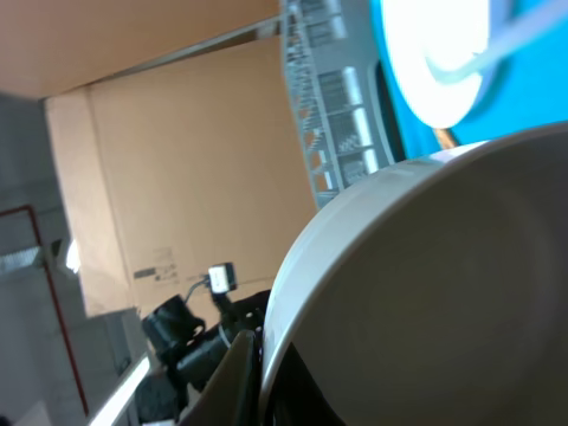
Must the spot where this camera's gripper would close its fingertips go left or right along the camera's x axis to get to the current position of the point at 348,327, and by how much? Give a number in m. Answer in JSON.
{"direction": "right", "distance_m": 0.027}

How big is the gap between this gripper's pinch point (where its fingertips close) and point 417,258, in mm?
60

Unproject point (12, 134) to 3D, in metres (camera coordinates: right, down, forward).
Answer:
(-1.879, -0.546, 2.529)

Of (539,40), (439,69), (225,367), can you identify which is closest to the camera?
(225,367)

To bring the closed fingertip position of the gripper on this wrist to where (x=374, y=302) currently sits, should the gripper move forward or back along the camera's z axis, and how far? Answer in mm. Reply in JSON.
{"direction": "forward", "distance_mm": 33}

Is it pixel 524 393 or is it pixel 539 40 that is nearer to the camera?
pixel 524 393

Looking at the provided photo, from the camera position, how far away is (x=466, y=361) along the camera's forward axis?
0.439ft

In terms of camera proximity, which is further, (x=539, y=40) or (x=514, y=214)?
(x=539, y=40)

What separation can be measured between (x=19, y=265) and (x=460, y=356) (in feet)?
9.854

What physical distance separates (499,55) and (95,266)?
1166 millimetres

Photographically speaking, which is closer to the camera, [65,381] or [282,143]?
[282,143]

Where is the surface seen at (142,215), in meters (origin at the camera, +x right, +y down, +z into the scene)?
(-0.422, 0.009, 1.122)

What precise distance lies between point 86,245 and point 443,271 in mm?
1199

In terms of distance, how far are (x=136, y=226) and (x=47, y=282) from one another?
79.47 inches

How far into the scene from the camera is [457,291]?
0.425ft

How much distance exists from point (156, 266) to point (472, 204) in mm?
1123

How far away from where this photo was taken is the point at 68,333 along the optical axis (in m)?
2.685

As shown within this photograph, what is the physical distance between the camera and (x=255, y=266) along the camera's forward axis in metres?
1.143

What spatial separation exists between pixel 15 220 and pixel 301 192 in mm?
2316

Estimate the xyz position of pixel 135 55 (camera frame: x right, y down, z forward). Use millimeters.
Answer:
(-332, -354, 836)

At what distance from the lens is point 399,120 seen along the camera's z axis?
47.5 cm

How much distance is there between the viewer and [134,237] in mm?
1128

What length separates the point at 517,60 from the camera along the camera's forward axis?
25.6cm

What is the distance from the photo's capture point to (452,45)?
12.45 inches

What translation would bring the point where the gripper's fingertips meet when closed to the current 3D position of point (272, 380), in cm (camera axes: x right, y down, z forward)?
(0.4, -0.5, -2.8)

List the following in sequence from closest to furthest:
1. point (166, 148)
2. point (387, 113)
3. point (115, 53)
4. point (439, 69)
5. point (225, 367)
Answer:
point (225, 367), point (439, 69), point (387, 113), point (115, 53), point (166, 148)

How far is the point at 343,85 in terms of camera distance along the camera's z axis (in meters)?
0.480
